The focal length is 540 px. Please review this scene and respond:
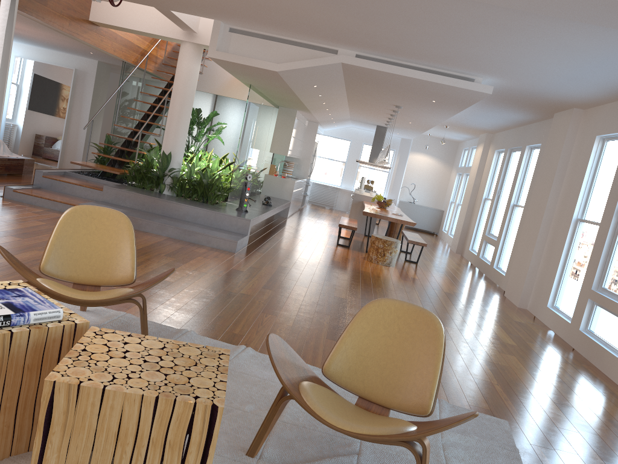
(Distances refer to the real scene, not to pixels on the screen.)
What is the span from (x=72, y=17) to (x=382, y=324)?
22.2 ft

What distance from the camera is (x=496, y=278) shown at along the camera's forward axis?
893 cm

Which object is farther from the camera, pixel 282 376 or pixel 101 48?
pixel 101 48

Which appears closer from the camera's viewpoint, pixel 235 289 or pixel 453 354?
pixel 453 354

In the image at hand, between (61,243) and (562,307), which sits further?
(562,307)

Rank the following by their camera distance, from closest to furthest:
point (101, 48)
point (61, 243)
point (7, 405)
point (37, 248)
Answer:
point (7, 405) → point (61, 243) → point (37, 248) → point (101, 48)

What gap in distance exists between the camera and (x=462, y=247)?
11.9 m

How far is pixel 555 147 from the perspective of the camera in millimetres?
7242

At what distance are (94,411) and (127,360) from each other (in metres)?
0.25

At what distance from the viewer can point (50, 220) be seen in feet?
20.3

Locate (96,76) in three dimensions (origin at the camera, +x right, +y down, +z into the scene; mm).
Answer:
(-4416, -3226, 11110)

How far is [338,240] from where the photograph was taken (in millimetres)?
9235

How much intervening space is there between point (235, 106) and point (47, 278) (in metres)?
8.49

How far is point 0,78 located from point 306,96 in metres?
5.45

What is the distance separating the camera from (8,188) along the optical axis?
22.4 ft

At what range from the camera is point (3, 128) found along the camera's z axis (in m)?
11.3

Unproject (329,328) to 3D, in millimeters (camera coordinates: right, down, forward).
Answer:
(174, 808, 4463)

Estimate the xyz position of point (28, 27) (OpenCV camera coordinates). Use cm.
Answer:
(-430, -313, 820)

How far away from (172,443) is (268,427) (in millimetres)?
713

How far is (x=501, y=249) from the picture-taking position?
9.20 m

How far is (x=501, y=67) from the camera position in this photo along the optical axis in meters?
5.68

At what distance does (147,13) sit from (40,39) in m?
3.15

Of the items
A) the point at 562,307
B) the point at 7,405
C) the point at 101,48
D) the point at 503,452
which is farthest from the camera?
the point at 101,48
